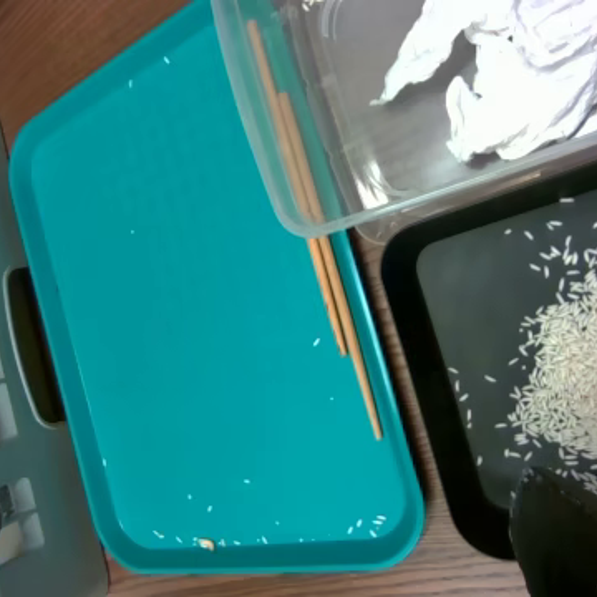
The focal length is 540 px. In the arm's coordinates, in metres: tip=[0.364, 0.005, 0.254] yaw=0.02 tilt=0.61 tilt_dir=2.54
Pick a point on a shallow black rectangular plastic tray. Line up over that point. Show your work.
Shallow black rectangular plastic tray: at (465, 289)
Spot straight below the gripper: (470, 323)
Error right in the picture ≈ -0.004 m
Error up in the picture ≈ 0.021 m
Picture right, in the arm's axes = (cos(yaw), sin(yaw)) = (cos(0.02), sin(0.02)) = (1.000, 0.020)
Picture up, in the arm's axes = (-sin(yaw), cos(yaw)) = (-0.020, 1.000)
Move = error right * picture right + error up * picture up = -0.004 * (1.000, 0.020) + 0.021 * (-0.020, 1.000) = (-0.004, 0.021) m
Target = tip + move = (0.364, 0.005) + (-0.004, 0.021) = (0.360, 0.026) m
Distance to move = sqrt((-0.004)^2 + 0.021^2) = 0.021 m
Lined up before moving (within 0.02 m)? 0.021 >= 0.02, so no
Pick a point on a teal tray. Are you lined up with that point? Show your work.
Teal tray: at (232, 456)
Spot straight below the gripper: (470, 323)
Error right in the picture ≈ -0.167 m
Error up in the picture ≈ -0.116 m
Picture right, in the arm's axes = (cos(yaw), sin(yaw)) = (cos(0.02), sin(0.02)) = (1.000, 0.020)
Picture up, in the arm's axes = (-sin(yaw), cos(yaw)) = (-0.020, 1.000)
Move = error right * picture right + error up * picture up = -0.167 * (1.000, 0.020) + (-0.116) * (-0.020, 1.000) = (-0.165, -0.119) m
Target = tip + move = (0.364, 0.005) + (-0.165, -0.119) = (0.199, -0.114) m
Distance to move = sqrt((-0.165)^2 + (-0.119)^2) = 0.203 m
Lined up (within 0.02 m)? 0.203 >= 0.02, so no
